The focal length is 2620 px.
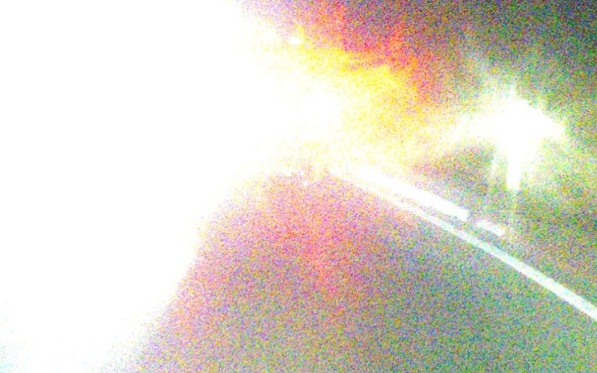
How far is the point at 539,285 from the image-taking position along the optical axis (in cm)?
1799

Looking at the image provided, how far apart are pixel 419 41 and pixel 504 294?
12275 mm

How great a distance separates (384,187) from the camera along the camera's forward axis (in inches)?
1259

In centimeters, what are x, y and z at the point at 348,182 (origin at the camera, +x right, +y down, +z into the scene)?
(55, -5, 2921)

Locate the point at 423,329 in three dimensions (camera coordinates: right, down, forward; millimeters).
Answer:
(715, 812, 15062)

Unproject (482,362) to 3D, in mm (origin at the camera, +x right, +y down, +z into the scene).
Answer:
(931, 884, 13223)

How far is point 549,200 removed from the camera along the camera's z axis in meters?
26.4

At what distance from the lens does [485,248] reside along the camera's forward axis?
21.5m

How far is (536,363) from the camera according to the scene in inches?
525

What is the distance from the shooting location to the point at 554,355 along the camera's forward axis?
13.7m

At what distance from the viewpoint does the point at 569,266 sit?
19403 mm

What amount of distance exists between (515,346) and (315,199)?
15.1 meters

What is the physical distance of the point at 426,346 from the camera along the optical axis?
46.0 ft

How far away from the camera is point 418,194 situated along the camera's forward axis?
1151 inches
